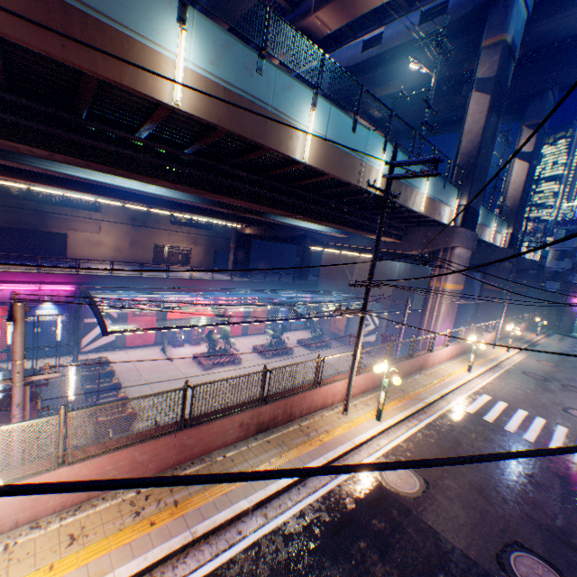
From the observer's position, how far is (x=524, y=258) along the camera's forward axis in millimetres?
40062

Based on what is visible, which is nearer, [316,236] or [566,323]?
[316,236]

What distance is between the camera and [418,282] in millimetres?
39625

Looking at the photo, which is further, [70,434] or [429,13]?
[429,13]

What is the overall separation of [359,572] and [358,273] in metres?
34.9

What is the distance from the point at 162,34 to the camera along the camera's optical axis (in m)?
7.33

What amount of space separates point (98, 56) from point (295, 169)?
7.89m

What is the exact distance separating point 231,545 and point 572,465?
12.4 meters

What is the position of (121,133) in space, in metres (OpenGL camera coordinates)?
(-5.65, 5.23, -9.75)

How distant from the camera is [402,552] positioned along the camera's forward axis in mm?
6410

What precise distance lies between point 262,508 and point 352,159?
1310cm

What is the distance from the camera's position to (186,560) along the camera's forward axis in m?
5.60

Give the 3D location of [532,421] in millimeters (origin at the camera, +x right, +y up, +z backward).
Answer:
(11326, -6176, -13398)

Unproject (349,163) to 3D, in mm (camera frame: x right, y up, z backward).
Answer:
(2709, 5559, -12844)

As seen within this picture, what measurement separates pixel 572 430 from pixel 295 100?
18.5 meters

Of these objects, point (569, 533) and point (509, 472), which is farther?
point (509, 472)

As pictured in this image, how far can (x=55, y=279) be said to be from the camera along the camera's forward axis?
23422 millimetres

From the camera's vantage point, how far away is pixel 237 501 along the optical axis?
22.3 feet

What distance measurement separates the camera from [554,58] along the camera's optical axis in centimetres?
2516

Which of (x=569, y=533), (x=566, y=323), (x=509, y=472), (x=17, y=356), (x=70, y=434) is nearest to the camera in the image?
(x=70, y=434)

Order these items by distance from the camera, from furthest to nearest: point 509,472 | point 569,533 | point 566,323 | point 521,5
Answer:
point 566,323
point 521,5
point 509,472
point 569,533

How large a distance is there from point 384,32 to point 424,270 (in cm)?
2693

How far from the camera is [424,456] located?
976 cm
